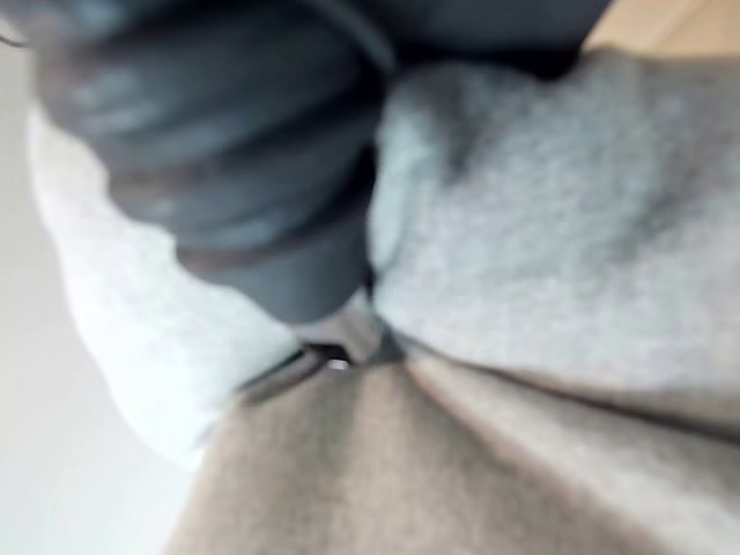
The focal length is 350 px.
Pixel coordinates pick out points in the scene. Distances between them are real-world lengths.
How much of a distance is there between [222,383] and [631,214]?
9.9 cm

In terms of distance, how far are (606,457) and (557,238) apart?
4.2 centimetres

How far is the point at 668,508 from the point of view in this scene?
0.199 ft

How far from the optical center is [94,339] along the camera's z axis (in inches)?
3.42

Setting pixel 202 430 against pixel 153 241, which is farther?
pixel 202 430

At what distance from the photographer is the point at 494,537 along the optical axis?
6.7 centimetres

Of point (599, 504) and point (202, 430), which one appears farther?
point (202, 430)

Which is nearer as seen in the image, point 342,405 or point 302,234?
point 302,234

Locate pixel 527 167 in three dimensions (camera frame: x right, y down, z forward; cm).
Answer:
(3.2, -2.4, 6.7)

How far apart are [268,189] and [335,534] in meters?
0.068

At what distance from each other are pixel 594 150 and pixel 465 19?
34 millimetres

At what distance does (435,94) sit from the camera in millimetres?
66

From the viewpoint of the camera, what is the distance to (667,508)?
0.061 meters

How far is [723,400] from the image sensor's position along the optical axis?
0.064 metres

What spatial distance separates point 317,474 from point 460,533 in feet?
0.101

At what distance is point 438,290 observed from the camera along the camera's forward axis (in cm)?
7.3

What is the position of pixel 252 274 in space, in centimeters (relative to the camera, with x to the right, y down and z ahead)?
(-2.0, -0.3, 6.5)

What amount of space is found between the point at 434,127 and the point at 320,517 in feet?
0.262

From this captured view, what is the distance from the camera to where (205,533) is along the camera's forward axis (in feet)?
0.240

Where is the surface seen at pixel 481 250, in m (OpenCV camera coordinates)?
(0.024, -0.008, 0.070)

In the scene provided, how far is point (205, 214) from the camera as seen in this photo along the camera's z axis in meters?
0.058
